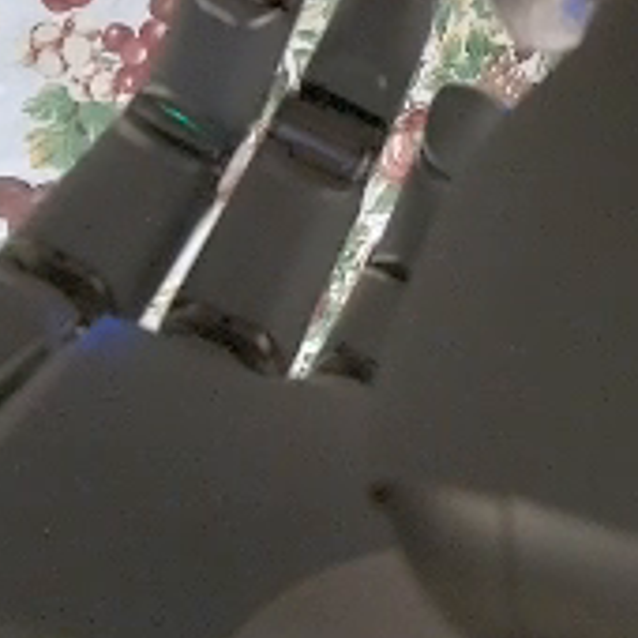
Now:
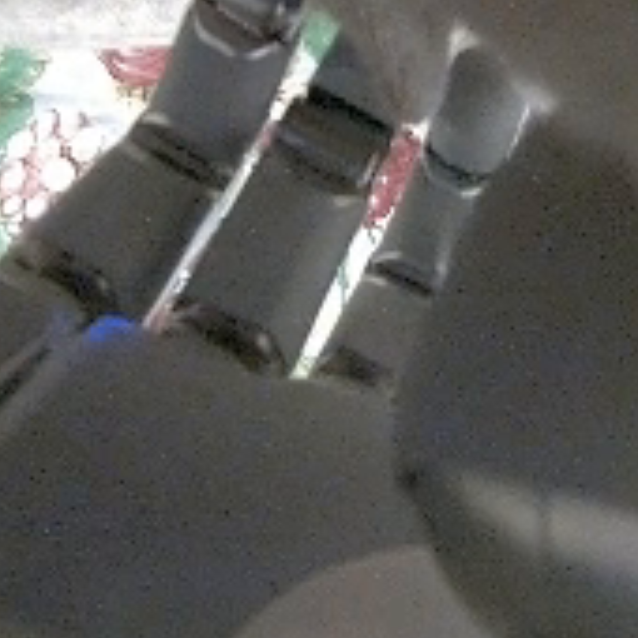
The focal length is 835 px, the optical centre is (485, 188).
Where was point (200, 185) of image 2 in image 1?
on the gripper
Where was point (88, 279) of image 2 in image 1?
on the gripper
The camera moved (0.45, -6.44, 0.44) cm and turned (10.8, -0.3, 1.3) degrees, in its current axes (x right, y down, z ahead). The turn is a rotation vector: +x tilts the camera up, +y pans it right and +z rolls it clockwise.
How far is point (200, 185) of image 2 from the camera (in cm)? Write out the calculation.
Match in image 1: it moves with the camera, so can't triangulate
Depth by eye ≈ 11.3 cm
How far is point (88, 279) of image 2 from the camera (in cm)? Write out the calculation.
Match in image 1: it moves with the camera, so can't triangulate
Depth by eye ≈ 9.9 cm
